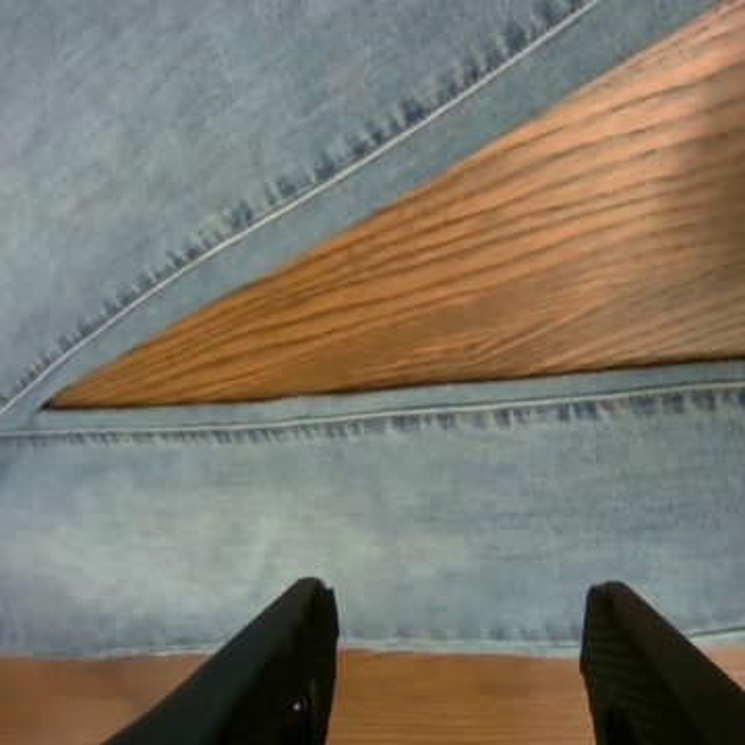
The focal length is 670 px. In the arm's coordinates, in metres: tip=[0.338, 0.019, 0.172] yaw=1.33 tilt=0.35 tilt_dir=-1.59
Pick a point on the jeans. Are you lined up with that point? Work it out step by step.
Jeans: at (79, 158)
Where the gripper would land: (628, 241)
Gap right in the image ~ -0.261 m
Gap up in the image ~ 0.009 m
Image right, in the arm's axes = (cos(yaw), sin(yaw)) = (cos(1.33), sin(1.33)) = (0.238, 0.971)
Image up, in the arm's axes = (-sin(yaw), cos(yaw)) = (-0.971, 0.238)
Move = gap right * image right + gap up * image up = -0.261 * (0.238, 0.971) + 0.009 * (-0.971, 0.238) = (-0.071, -0.251) m
Target = tip + move = (0.338, 0.019) + (-0.071, -0.251) = (0.267, -0.232) m
Distance to move = sqrt((-0.071)**2 + (-0.251)**2) = 0.261 m
Lined up (within 0.02 m)? 0.261 >= 0.02, so no
